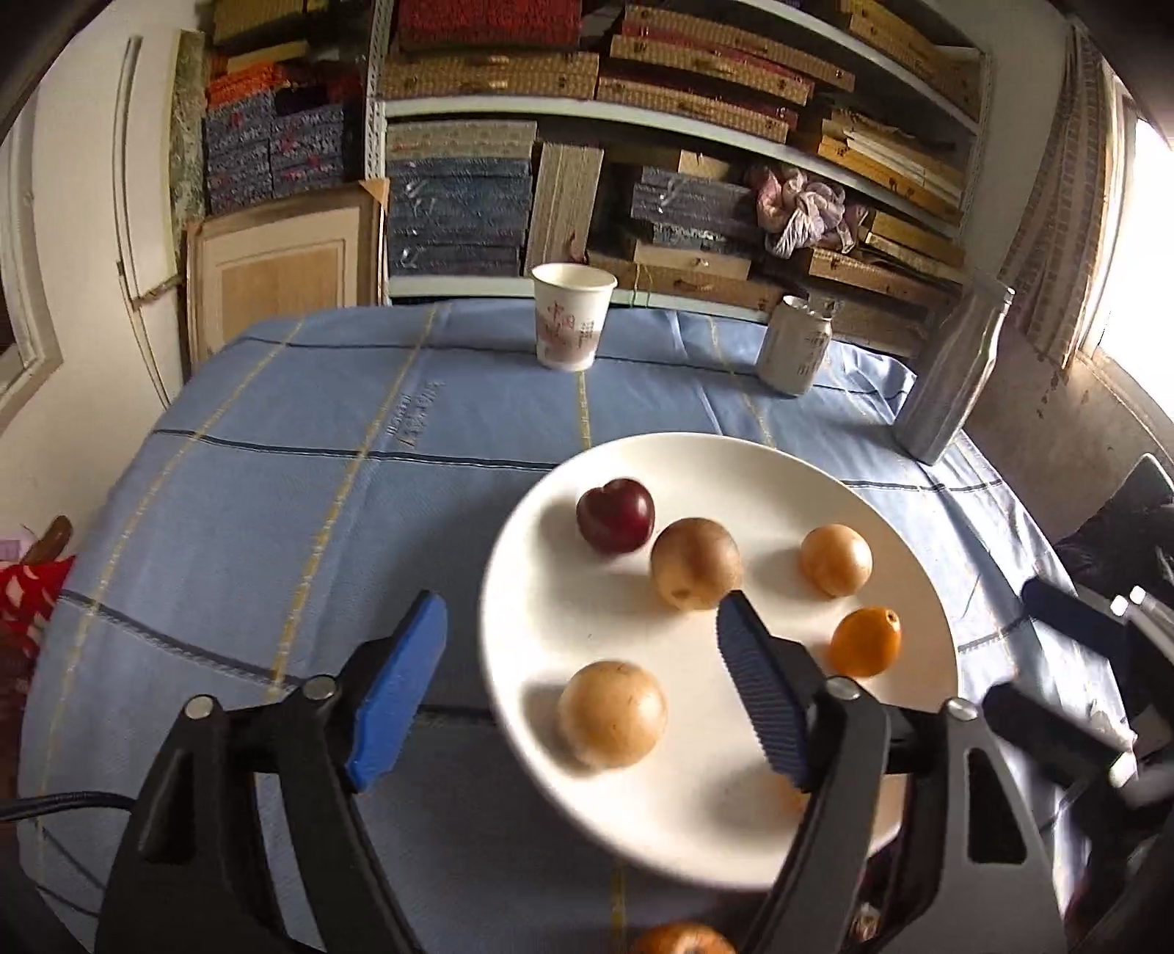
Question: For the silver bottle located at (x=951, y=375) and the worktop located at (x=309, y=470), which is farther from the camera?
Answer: the silver bottle

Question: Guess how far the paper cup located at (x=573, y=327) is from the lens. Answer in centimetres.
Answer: 36.5 centimetres

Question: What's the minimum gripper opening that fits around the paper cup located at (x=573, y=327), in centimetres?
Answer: 6.2 centimetres

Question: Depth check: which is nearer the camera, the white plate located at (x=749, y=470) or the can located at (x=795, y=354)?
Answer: the white plate

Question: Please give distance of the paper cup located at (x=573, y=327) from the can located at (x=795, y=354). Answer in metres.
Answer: 0.215 metres

